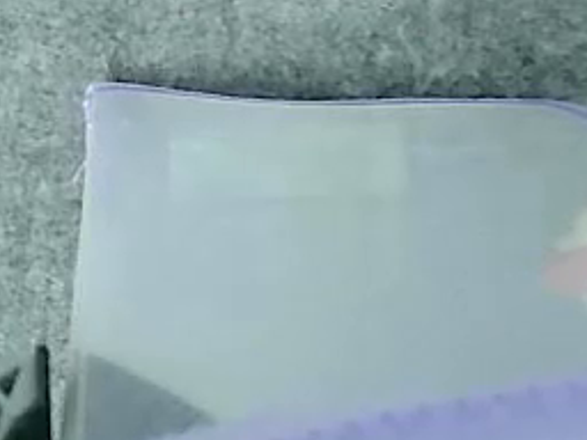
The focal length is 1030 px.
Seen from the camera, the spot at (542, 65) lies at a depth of two hundred eighty-eight millimetres.
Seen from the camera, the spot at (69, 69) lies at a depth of two hundred eighty-one millimetres.
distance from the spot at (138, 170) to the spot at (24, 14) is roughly sixty-two millimetres
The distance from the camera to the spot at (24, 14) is two hundred eighty-two millimetres.
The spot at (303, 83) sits two hundred eighty-four millimetres from the camera.
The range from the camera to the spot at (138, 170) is two hundred fifty-nine millimetres.
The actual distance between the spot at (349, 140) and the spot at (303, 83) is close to twenty-seven millimetres.
